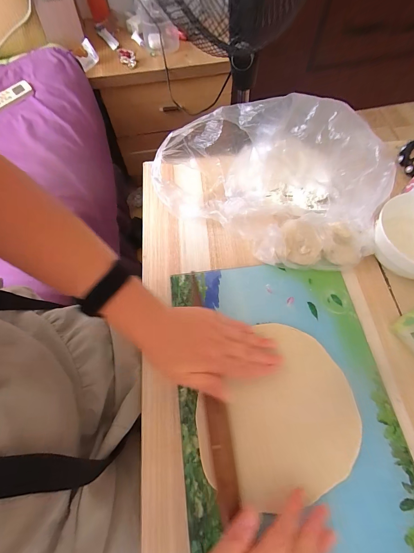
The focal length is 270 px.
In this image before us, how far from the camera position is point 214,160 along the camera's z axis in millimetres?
416

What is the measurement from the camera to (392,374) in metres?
0.328

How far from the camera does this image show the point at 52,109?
685 mm

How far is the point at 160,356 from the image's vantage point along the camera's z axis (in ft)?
0.913

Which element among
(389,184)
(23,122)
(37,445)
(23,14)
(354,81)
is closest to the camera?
(37,445)

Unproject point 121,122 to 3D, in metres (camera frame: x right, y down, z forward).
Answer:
(-0.298, -0.538, 0.931)

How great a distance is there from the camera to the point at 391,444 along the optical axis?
11.67 inches

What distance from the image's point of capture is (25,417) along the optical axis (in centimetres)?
23.0

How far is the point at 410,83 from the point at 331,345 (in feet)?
4.708

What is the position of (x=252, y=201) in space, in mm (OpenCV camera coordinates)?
(70, -115, 411)

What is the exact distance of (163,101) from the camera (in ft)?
2.839

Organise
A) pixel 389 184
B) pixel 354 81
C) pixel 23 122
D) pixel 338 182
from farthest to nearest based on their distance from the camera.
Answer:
pixel 354 81
pixel 23 122
pixel 338 182
pixel 389 184

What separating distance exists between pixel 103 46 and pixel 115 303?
1041 millimetres

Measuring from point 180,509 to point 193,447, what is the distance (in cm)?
5.6

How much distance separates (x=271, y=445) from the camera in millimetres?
281

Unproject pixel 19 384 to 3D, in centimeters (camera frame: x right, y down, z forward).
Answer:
(-16.5, 9.4, 23.4)

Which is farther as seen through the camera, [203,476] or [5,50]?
[5,50]

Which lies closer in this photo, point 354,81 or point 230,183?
point 230,183

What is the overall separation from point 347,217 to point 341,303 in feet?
0.389

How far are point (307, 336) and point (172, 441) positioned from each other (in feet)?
0.680

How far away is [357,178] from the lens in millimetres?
350

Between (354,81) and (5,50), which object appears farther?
(354,81)

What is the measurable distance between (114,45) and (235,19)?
28.82 inches
